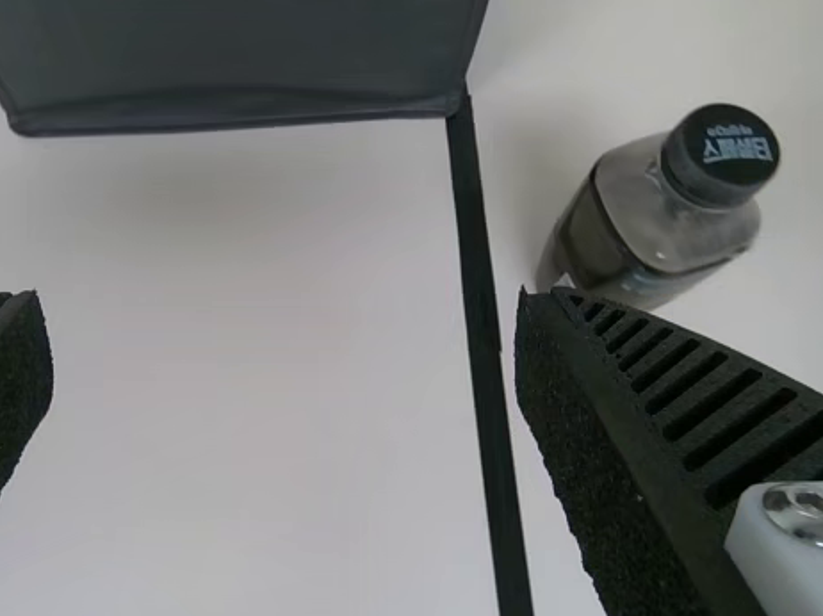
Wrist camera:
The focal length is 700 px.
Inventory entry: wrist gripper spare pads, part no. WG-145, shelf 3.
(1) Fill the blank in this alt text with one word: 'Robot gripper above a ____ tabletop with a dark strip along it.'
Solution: White
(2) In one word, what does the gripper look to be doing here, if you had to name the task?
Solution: Reaching
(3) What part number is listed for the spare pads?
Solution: The part number listed is WG-145.
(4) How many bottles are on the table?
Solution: There is one bottle on the table.
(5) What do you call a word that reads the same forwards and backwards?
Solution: A palindrome
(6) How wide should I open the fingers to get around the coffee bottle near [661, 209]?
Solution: 6.7cm
